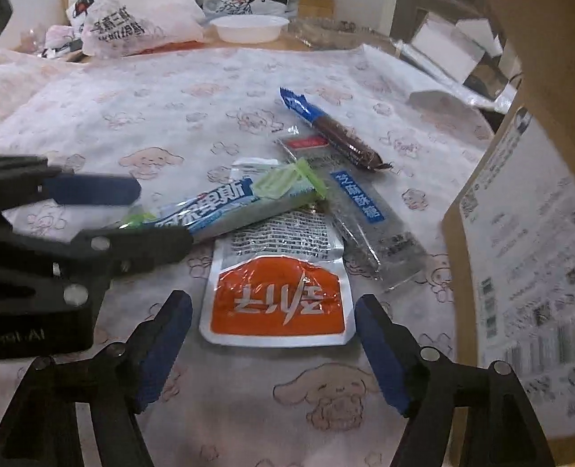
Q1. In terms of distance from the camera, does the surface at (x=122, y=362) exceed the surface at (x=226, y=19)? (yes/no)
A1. No.

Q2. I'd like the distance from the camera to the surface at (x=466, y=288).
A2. 124 millimetres.

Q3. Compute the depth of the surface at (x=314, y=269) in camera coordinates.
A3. 137 millimetres.

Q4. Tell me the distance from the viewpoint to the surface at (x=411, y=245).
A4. 148 millimetres.

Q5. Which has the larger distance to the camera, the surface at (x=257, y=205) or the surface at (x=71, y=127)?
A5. The surface at (x=71, y=127).

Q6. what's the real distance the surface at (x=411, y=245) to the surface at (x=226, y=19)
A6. 522 millimetres.

